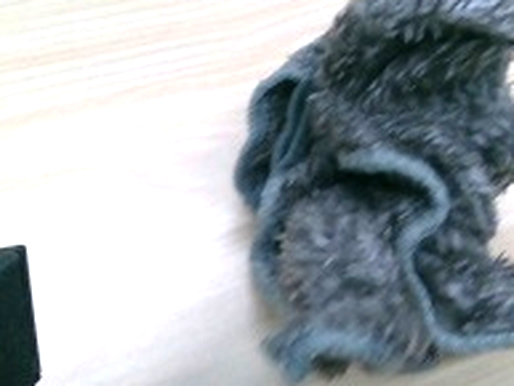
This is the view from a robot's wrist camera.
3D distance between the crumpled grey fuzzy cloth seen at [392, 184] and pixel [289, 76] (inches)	1.7
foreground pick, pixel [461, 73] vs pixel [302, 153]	pixel [461, 73]
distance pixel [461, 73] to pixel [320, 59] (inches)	1.3
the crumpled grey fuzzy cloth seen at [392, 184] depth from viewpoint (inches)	5.4
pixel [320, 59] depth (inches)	5.7
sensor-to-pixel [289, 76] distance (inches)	6.3
